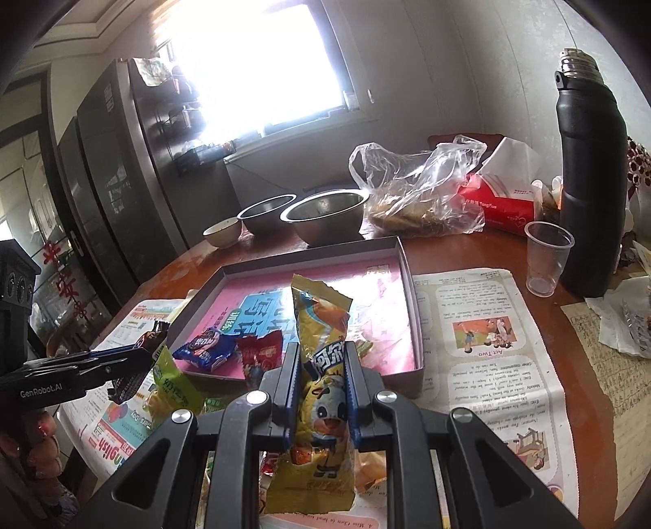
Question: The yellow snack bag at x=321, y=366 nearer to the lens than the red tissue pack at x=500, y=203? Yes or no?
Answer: yes

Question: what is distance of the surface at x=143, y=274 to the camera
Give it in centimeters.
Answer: ~110.1 cm

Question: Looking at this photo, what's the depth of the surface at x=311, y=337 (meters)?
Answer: ~0.110 m

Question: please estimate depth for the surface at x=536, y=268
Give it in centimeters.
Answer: ~20.6 cm

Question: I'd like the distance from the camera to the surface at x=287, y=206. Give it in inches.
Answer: ~23.1 in

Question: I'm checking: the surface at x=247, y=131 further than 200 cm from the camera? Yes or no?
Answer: no

